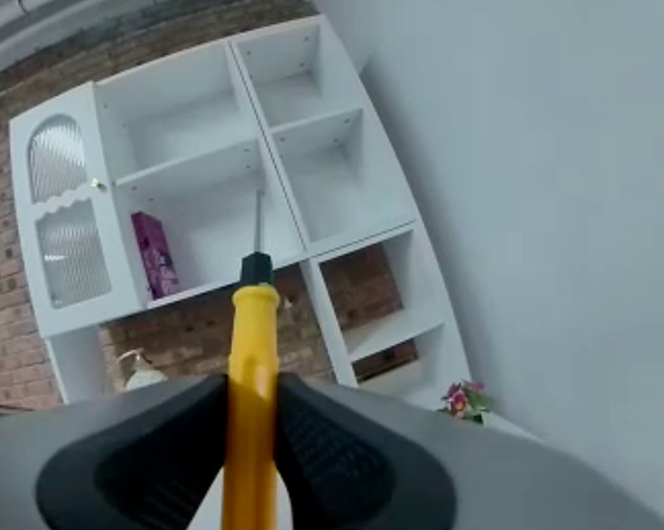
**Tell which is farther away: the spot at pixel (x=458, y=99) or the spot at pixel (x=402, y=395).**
spot at pixel (x=402, y=395)

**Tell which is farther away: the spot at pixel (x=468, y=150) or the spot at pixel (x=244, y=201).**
spot at pixel (x=244, y=201)

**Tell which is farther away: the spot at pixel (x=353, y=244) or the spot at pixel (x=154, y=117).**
spot at pixel (x=154, y=117)

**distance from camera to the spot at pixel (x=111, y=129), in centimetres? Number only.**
68.3

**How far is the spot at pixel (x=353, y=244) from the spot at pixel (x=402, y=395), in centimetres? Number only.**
52.9

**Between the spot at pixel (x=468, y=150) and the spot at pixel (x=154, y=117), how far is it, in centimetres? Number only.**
99.8

